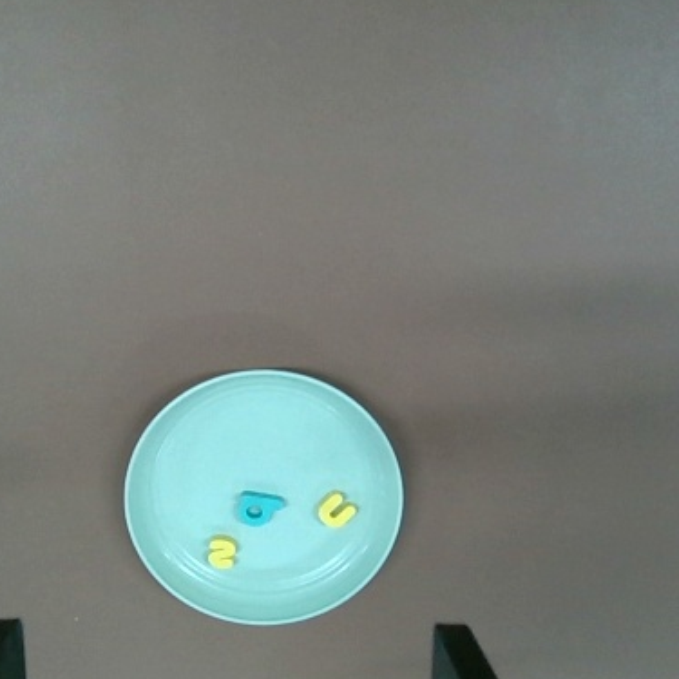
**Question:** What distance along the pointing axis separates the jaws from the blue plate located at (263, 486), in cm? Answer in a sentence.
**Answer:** Along the tool axis, the blue plate located at (263, 486) sits beyond the tool tip by 34.8 cm.

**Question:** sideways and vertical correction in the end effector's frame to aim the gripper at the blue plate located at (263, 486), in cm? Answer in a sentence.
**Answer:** Aligning the claw with the blue plate located at (263, 486) in the gripper frame takes 0.1 cm right and 5.5 cm down.

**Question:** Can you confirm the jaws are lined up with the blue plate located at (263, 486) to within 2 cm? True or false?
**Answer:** false

